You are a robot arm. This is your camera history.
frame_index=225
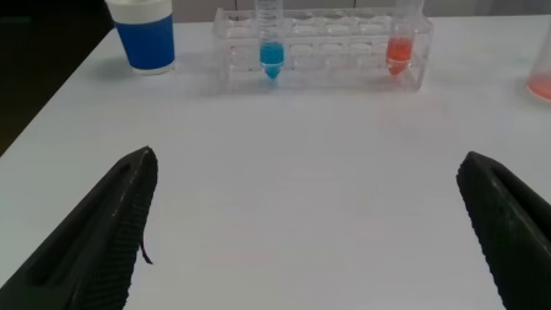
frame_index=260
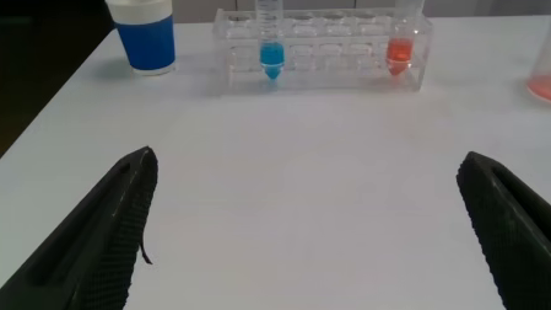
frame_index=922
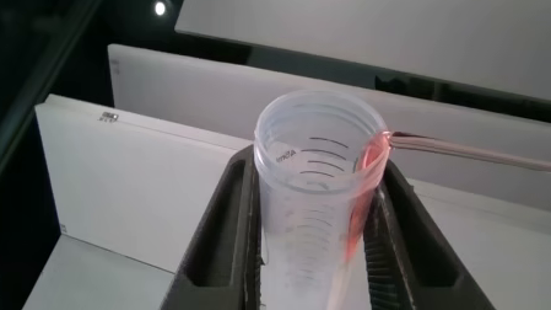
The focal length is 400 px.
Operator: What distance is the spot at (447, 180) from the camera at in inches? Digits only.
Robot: 38.8
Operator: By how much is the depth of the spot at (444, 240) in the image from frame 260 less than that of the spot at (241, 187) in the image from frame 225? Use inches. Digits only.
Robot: 1.9
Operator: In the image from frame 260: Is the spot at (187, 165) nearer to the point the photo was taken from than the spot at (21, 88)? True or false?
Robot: true
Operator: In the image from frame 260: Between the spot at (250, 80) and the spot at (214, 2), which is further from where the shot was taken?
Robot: spot at (214, 2)
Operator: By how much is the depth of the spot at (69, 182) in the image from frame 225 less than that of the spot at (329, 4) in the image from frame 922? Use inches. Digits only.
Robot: 44.0
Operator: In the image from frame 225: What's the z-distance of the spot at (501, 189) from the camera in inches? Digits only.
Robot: 4.0
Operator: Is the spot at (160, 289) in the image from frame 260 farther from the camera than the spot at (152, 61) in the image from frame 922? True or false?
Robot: false
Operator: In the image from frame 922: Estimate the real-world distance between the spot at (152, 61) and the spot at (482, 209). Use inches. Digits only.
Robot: 36.1
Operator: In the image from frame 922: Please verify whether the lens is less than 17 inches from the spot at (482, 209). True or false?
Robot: false
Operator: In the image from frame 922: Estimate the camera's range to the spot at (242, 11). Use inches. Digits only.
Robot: 60.6
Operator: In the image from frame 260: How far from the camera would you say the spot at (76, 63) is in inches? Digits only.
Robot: 94.3
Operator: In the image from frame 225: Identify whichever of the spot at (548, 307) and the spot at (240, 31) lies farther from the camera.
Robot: spot at (240, 31)
